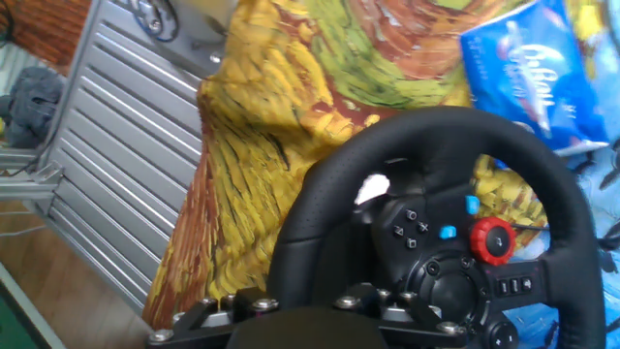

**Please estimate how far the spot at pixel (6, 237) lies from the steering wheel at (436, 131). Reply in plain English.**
The spot at pixel (6, 237) and the steering wheel at (436, 131) are 274.5 centimeters apart.

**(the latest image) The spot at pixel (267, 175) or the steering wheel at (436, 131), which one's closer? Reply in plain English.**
Depth-wise, of the steering wheel at (436, 131) and the spot at pixel (267, 175), the nearer is the steering wheel at (436, 131).

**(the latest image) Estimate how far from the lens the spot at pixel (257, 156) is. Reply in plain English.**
The spot at pixel (257, 156) appears at a camera distance of 61.4 centimeters.

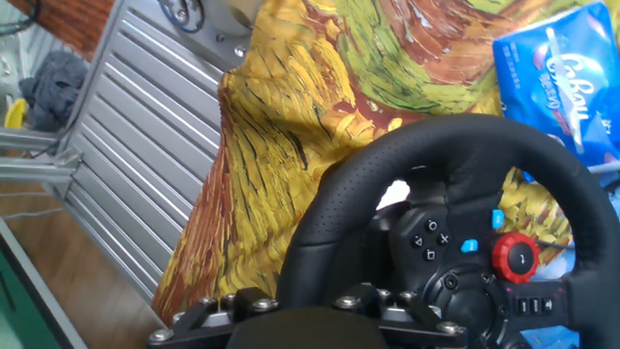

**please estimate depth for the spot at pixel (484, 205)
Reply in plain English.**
The distance between the lens and the spot at pixel (484, 205) is 31.6 centimeters.

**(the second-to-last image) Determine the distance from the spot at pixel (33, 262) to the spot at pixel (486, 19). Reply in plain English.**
distance from the spot at pixel (33, 262) to the spot at pixel (486, 19) is roughly 258.3 centimeters

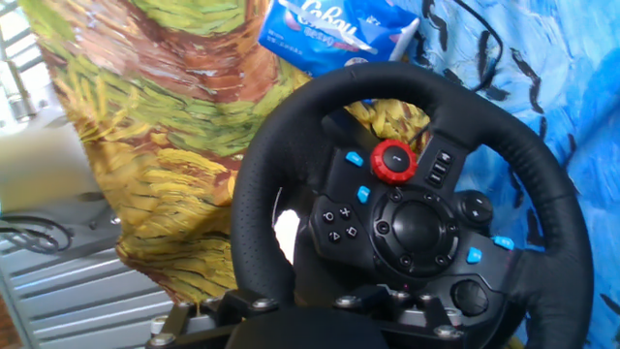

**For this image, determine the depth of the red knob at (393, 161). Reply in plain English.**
The image puts the red knob at (393, 161) at a depth of 33.7 centimeters.

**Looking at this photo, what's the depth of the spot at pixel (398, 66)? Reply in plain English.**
The spot at pixel (398, 66) appears at a camera distance of 35.6 centimeters.

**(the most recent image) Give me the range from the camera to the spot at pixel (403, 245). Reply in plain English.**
The image puts the spot at pixel (403, 245) at a depth of 32.5 centimeters.

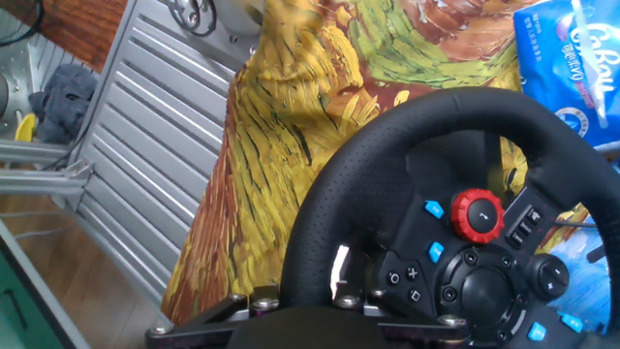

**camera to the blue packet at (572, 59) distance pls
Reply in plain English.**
From the lens, the blue packet at (572, 59) is about 36.4 centimeters away.

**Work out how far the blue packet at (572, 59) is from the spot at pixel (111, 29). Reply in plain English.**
Between the blue packet at (572, 59) and the spot at pixel (111, 29), the distance is 85.6 centimeters.

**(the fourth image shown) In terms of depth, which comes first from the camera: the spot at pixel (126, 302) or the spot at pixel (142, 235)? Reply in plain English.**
The spot at pixel (126, 302) and the spot at pixel (142, 235) differ in depth, and the closer of them is the spot at pixel (142, 235).

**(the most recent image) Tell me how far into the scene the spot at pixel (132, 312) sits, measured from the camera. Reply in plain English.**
In camera coordinates, the spot at pixel (132, 312) has a depth of 170.7 centimeters.

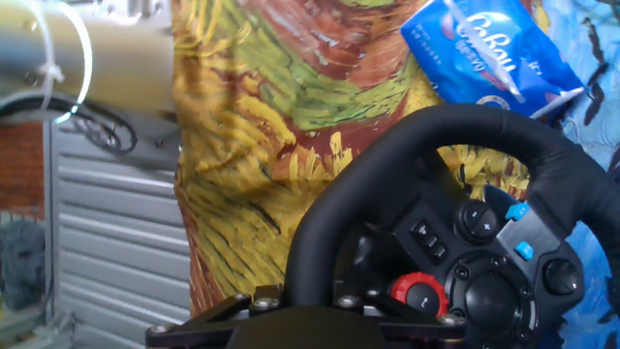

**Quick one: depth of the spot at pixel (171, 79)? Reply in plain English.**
Measured from the camera, the spot at pixel (171, 79) is 54.2 centimeters away.

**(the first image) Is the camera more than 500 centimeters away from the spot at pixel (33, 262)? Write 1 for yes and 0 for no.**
0

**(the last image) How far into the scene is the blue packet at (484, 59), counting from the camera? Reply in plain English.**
The range from the camera to the blue packet at (484, 59) is 38.2 centimeters.

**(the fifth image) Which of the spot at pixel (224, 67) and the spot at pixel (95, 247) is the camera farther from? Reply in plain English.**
Comparing the spot at pixel (224, 67) with the spot at pixel (95, 247), the object at greater depth is the spot at pixel (95, 247).

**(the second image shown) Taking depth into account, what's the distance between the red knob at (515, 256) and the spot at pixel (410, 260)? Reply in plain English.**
A straight line from the red knob at (515, 256) to the spot at pixel (410, 260) would be 7.9 centimeters long.

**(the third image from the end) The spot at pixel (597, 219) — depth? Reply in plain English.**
The spot at pixel (597, 219) has a depth from the camera of 44.6 centimeters.

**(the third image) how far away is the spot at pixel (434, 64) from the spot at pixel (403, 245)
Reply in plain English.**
The segment joining the spot at pixel (403, 245) and the spot at pixel (434, 64) has a length of 21.7 centimeters.

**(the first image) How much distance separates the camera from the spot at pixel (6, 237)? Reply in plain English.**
The depth at the spot at pixel (6, 237) is 238.6 centimeters.

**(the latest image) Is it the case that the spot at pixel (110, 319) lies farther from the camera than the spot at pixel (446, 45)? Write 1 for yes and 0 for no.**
1

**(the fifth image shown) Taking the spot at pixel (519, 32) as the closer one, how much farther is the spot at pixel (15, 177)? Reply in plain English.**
Seen from the camera, the spot at pixel (15, 177) lies further off than the spot at pixel (519, 32) by about 54.1 centimeters.

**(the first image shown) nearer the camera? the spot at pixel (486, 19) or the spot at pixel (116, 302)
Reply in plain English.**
Comparing how far the spot at pixel (486, 19) and the spot at pixel (116, 302) are from the camera, the nearer is the spot at pixel (486, 19).

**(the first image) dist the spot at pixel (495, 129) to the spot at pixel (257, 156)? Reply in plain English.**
The vector from the spot at pixel (495, 129) to the spot at pixel (257, 156) has a length of 35.8 centimeters.

